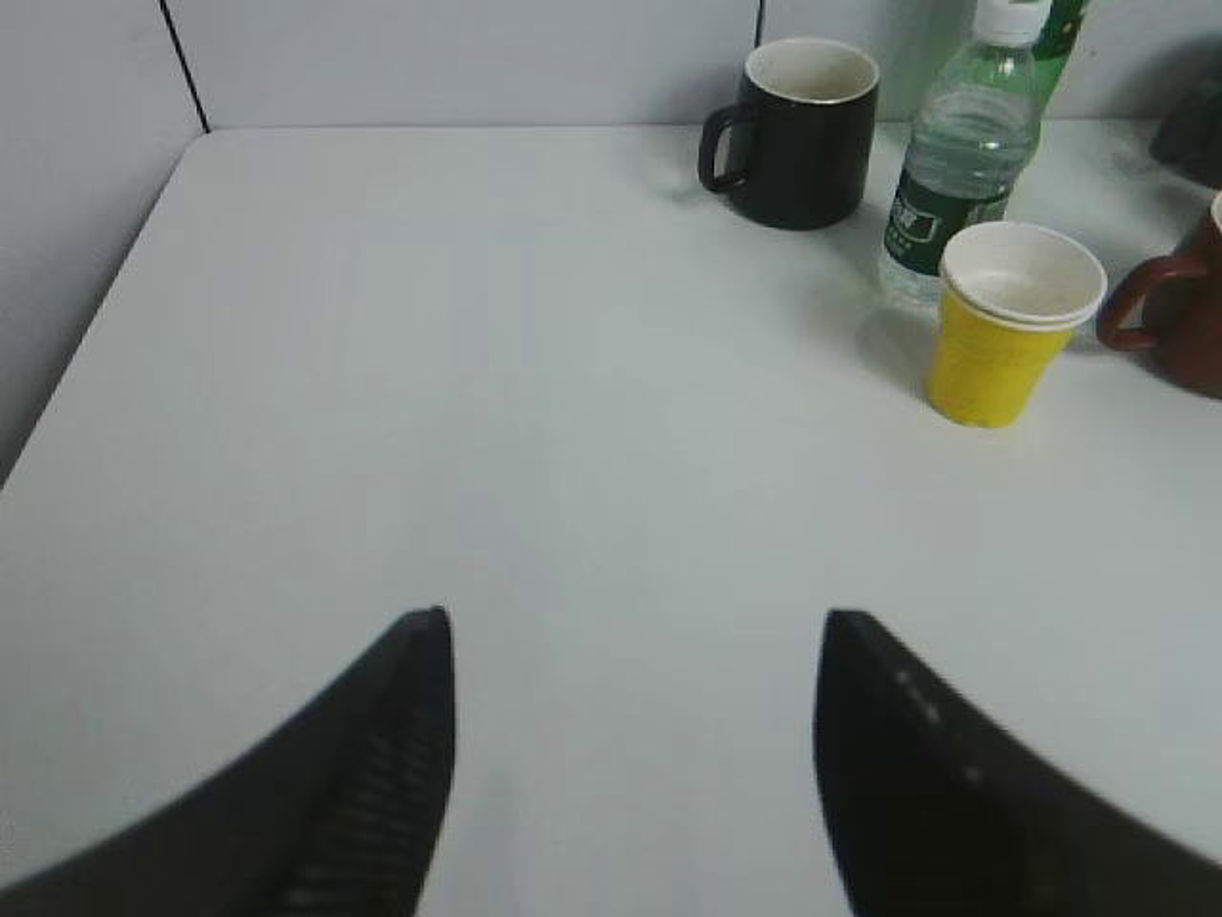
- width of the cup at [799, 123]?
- Around 10.1 cm.
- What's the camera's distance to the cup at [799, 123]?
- Around 54.7 cm.
